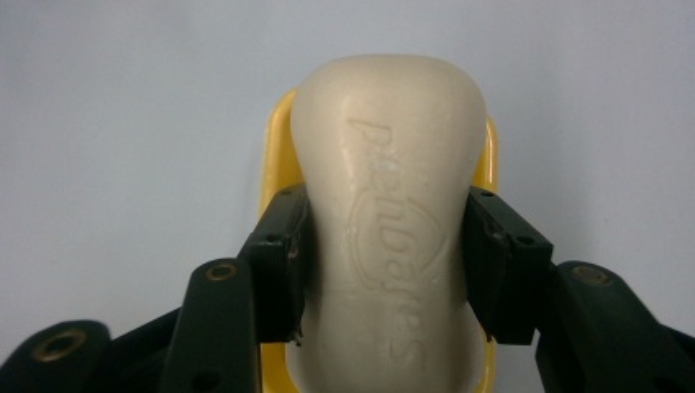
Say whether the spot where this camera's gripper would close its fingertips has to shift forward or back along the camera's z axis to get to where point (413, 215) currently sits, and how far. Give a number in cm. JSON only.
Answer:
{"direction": "back", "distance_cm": 3.9}

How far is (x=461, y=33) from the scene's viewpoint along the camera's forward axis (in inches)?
7.46

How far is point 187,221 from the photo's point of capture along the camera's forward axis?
173 mm

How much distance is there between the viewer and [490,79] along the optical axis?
187 millimetres

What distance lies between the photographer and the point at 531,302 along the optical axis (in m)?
0.070

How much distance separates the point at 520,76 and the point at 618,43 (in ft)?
0.195

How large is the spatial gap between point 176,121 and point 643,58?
0.819 feet

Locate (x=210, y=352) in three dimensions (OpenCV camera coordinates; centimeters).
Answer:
(-1.9, 2.2, 4.9)

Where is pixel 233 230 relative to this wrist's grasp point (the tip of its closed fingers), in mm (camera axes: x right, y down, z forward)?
(-64, 10, 60)

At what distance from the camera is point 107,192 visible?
17.3 centimetres

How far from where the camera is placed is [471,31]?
0.190m

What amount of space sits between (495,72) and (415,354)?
0.540ft

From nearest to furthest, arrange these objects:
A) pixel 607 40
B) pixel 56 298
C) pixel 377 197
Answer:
pixel 377 197, pixel 56 298, pixel 607 40

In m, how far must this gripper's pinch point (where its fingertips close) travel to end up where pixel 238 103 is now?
0.108

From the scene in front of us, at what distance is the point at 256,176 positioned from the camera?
0.176 metres

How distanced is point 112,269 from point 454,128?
0.561 ft

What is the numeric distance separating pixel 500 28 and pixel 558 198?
96 mm

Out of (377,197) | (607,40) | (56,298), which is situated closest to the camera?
(377,197)

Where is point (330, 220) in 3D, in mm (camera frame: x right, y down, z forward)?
(-4, 5, 76)

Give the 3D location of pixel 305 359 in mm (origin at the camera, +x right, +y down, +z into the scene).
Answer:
(-10, 39, 84)

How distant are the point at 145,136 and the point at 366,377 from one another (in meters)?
0.162

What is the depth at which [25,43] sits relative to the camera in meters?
0.181

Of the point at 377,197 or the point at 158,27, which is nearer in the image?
the point at 377,197

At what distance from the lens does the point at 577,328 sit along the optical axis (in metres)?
0.057

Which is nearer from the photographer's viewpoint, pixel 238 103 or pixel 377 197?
pixel 377 197

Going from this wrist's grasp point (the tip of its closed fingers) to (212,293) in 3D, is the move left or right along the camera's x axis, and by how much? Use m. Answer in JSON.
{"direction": "left", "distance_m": 0.032}

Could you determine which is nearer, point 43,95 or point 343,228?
point 343,228
